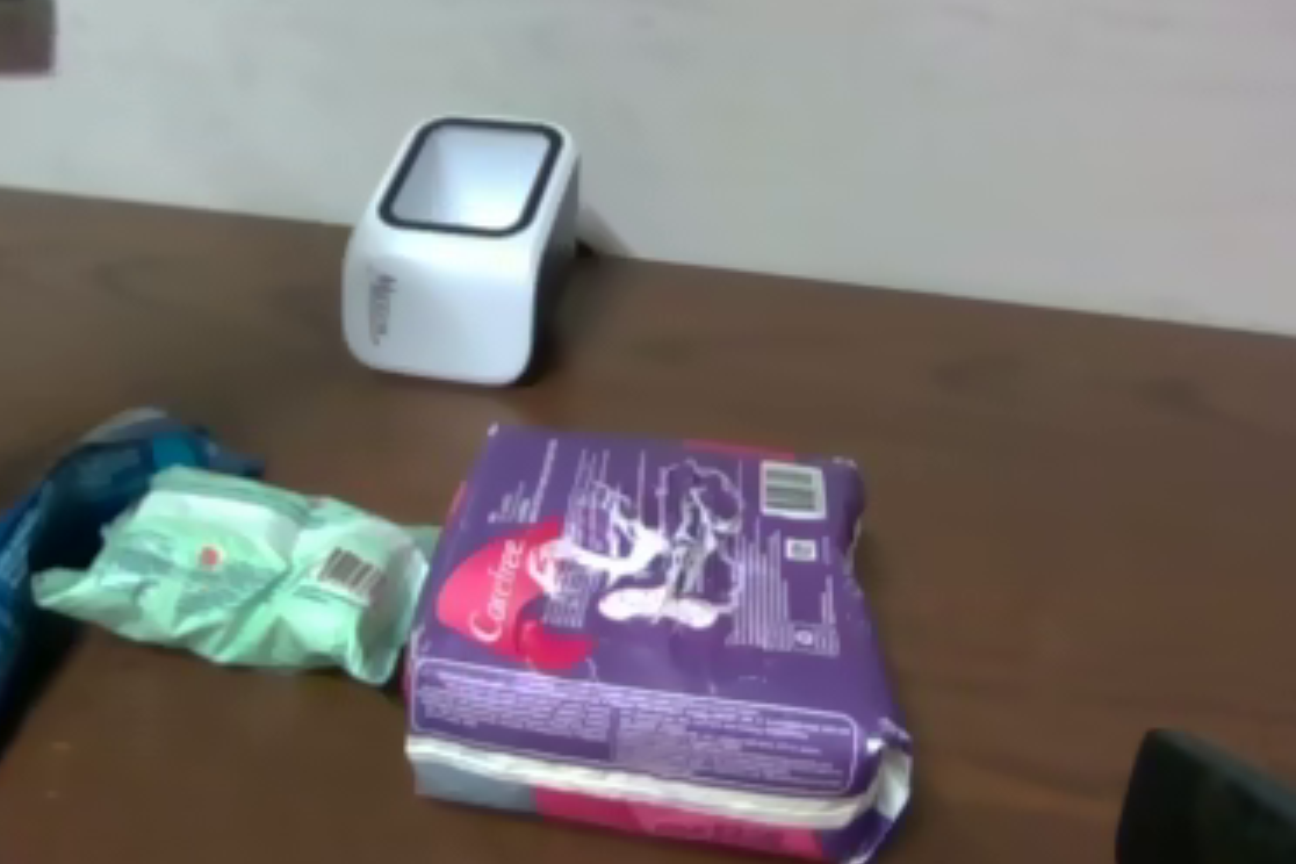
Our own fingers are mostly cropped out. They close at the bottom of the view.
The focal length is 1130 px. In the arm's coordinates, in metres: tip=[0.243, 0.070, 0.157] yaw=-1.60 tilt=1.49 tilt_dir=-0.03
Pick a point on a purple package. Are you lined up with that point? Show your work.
Purple package: pixel (649, 632)
Spot straight below the gripper: below the image
Error right in the image ≈ 0.025 m
Error up in the image ≈ 0.157 m
Image right, in the arm's axes = (cos(yaw), sin(yaw)) = (cos(-1.60), sin(-1.60)) = (-0.029, -1.000)
Image up, in the arm's axes = (-sin(yaw), cos(yaw)) = (1.000, -0.029)
Move = error right × image right + error up × image up = 0.025 × (-0.029, -1.000) + 0.157 × (1.000, -0.029) = (0.156, -0.030) m
Target = tip + move = (0.243, 0.070) + (0.156, -0.030) = (0.399, 0.040) m
Length of the move = √(0.156² + (-0.030)²) = 0.159 m
Lined up (within 0.02 m)? 0.159 ≥ 0.02, so no
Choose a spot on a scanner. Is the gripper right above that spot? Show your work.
Scanner: pixel (458, 245)
Spot straight below the gripper: below the image
Error right in the image ≈ -0.037 m
Error up in the image ≈ 0.390 m
Image right, in the arm's axes = (cos(yaw), sin(yaw)) = (cos(-1.60), sin(-1.60)) = (-0.029, -1.000)
Image up, in the arm's axes = (-sin(yaw), cos(yaw)) = (1.000, -0.029)
Move = error right × image right + error up × image up = -0.037 × (-0.029, -1.000) + 0.390 × (1.000, -0.029) = (0.391, 0.026) m
Target = tip + move = (0.243, 0.070) + (0.391, 0.026) = (0.634, 0.096) m
Length of the move = √(0.391² + 0.026²) = 0.392 m
Lined up (within 0.02 m)? 0.392 ≥ 0.02, so no
